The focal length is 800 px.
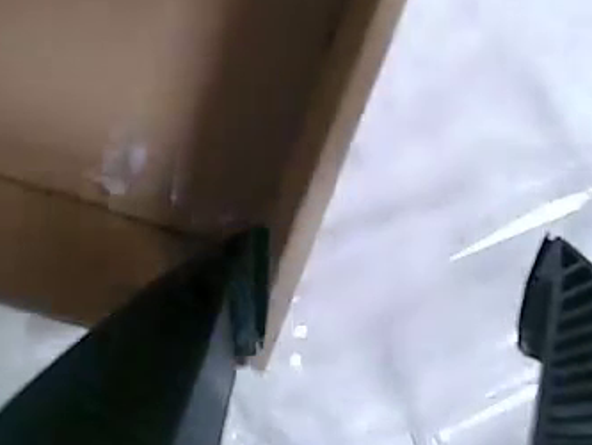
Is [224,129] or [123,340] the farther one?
[224,129]

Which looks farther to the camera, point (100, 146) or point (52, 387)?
point (100, 146)

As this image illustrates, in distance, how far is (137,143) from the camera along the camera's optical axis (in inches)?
7.32

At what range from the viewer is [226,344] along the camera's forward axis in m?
0.120

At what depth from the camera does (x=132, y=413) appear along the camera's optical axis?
95mm

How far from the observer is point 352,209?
0.648 ft

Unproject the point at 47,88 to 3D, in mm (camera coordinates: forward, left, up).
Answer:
(182, 56, 30)

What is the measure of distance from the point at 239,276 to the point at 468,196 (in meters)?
0.089

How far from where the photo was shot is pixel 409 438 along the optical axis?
21.8 centimetres

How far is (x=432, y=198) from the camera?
196 mm

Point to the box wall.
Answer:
(363, 11)

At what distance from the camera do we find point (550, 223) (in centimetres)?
19.7

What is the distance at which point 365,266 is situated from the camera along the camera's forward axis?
202 mm

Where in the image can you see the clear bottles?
[576,225]

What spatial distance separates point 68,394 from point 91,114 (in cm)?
9.9

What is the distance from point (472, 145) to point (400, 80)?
0.024 m

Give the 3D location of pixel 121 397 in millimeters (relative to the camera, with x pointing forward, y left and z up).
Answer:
(98, 21, -21)

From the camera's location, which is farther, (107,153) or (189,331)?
(107,153)

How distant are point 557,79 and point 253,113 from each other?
0.072 meters
